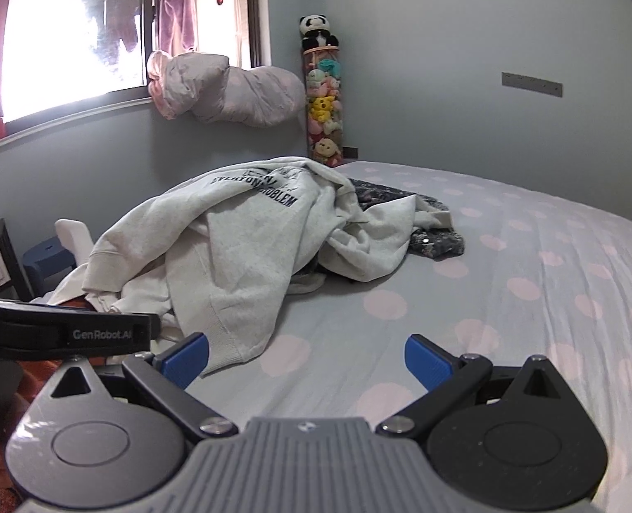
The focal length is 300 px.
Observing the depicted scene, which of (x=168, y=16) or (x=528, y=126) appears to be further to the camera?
(x=168, y=16)

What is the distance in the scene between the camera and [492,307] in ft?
1.381

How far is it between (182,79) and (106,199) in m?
0.653

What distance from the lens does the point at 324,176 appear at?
544 mm

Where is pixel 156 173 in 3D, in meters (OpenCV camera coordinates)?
(-0.804, -0.422, 1.377)

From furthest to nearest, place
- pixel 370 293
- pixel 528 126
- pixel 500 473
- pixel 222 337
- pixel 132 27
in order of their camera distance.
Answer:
pixel 528 126 > pixel 132 27 > pixel 370 293 > pixel 222 337 > pixel 500 473

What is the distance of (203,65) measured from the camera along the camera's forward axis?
1164 mm

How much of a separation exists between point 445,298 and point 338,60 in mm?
2216

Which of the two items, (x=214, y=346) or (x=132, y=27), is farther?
(x=132, y=27)

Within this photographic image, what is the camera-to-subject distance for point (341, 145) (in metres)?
2.287

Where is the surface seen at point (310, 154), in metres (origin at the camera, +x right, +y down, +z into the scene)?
(-0.041, -0.796, 2.326)

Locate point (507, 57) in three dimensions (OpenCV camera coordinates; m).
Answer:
(1.205, -1.250, 1.352)

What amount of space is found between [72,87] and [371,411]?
175.0 centimetres

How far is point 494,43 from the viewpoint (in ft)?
4.445

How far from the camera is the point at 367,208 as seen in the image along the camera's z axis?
658 mm

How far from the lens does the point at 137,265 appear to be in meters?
0.445

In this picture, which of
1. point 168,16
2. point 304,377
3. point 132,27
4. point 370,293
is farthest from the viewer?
point 168,16

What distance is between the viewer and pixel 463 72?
1.576 m

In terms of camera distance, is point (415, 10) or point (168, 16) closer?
point (415, 10)

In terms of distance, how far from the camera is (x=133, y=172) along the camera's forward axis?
4.149ft

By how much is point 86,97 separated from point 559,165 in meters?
2.613

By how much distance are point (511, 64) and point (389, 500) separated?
2.184 meters

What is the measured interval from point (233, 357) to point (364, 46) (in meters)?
2.289
